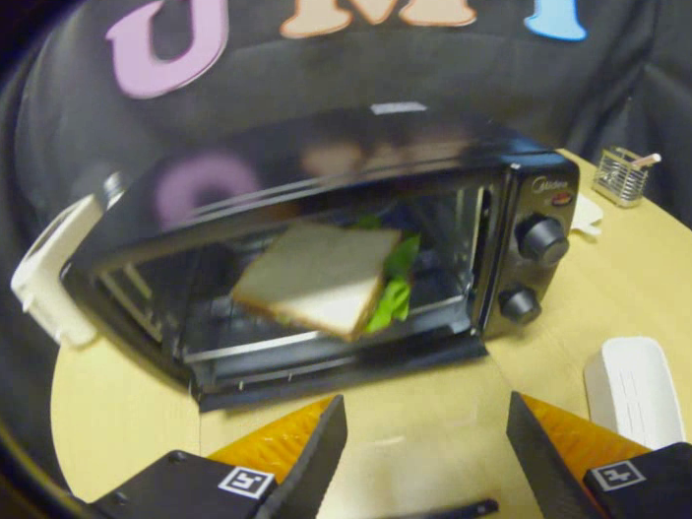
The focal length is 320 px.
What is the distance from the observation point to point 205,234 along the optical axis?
5.94 inches

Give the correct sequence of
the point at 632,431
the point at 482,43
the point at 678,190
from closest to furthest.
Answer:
the point at 632,431 < the point at 482,43 < the point at 678,190

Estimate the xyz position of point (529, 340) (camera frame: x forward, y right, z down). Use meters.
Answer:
(0.258, 0.169, 0.088)

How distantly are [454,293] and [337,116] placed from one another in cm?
21.6

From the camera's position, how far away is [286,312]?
205 millimetres

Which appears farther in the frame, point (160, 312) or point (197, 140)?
point (197, 140)

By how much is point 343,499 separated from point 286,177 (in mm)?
249

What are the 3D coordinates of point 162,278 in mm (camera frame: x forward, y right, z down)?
(235, -154, 15)

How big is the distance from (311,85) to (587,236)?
0.547m

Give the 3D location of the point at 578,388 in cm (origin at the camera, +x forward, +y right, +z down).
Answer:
(19.9, 18.9, 12.7)

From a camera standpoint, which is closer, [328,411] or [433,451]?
[328,411]

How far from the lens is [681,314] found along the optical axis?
0.211 m

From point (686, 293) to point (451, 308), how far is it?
33.1 centimetres

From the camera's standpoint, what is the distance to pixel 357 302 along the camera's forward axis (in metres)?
0.197

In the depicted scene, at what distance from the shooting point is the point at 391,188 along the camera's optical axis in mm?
151

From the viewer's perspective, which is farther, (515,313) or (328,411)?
(515,313)

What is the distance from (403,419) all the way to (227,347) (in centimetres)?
16.3

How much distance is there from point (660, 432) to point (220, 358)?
1.186 feet

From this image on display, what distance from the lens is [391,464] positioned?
0.193 m

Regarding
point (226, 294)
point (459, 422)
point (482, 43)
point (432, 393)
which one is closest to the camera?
point (459, 422)

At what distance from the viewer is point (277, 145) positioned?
0.749 ft

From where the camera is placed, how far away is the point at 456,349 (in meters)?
0.242

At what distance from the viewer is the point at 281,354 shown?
0.845 feet
